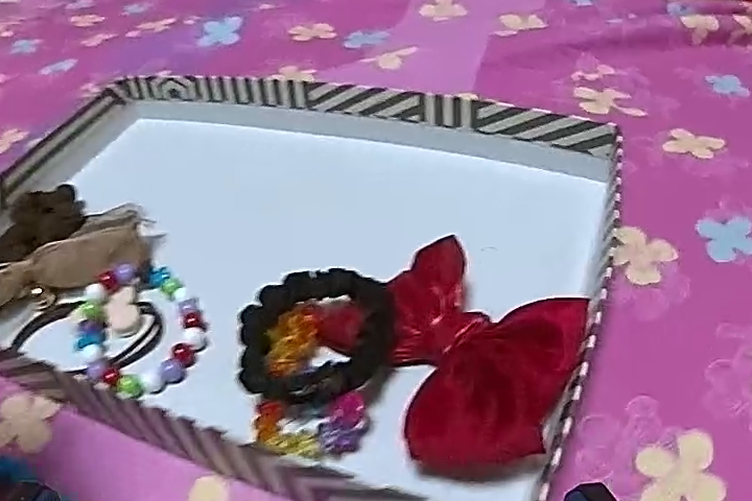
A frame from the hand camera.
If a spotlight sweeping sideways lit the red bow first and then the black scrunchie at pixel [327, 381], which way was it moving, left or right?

Left.

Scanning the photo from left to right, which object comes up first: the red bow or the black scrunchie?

The black scrunchie.

